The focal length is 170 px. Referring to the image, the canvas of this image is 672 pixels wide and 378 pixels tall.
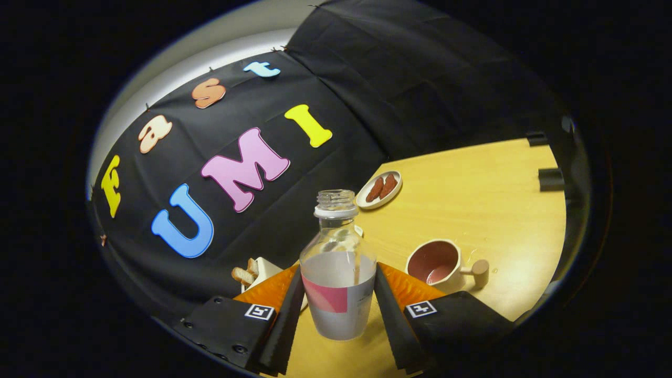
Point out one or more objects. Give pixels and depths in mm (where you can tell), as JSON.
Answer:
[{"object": "cream cup", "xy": [440, 262], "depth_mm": 224}, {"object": "clear uncapped bottle", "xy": [337, 268]}, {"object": "small white plate", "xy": [379, 189], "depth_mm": 669}, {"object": "table", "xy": [488, 194], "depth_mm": 296}]

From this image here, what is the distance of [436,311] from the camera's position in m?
0.057

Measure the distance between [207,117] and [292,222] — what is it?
74.7 cm

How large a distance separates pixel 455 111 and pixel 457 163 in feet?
1.513

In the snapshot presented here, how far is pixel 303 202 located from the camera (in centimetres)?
77.0

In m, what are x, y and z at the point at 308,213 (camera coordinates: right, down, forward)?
(-0.152, 0.096, 0.776)

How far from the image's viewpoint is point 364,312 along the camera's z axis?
118mm

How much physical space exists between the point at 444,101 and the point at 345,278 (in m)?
0.995

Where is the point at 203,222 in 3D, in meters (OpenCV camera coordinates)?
(-0.566, 0.125, 0.530)

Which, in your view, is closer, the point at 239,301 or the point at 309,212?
the point at 239,301

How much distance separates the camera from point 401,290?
0.306 ft

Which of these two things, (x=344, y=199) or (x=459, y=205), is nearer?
(x=344, y=199)

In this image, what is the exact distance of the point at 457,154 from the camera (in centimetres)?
52.5

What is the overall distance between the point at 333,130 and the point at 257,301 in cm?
98.2

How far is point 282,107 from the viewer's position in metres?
0.777

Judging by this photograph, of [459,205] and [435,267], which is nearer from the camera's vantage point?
[435,267]

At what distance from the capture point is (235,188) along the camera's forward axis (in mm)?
621

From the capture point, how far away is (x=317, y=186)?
0.821 meters
